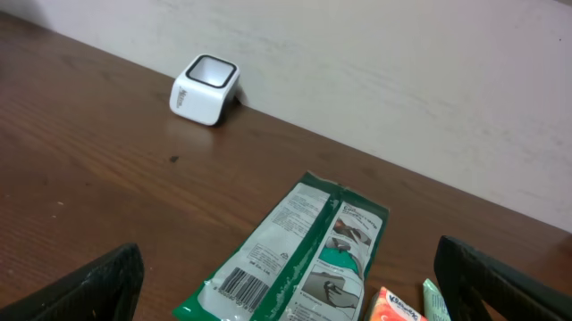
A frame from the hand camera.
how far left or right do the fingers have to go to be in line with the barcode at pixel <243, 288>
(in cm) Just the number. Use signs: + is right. -4
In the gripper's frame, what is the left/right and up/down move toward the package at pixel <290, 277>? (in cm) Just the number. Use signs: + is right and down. (1, 15)
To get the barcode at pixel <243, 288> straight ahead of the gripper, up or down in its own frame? down
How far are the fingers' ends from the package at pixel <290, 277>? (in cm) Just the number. 20
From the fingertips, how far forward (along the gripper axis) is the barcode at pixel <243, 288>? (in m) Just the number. 0.11
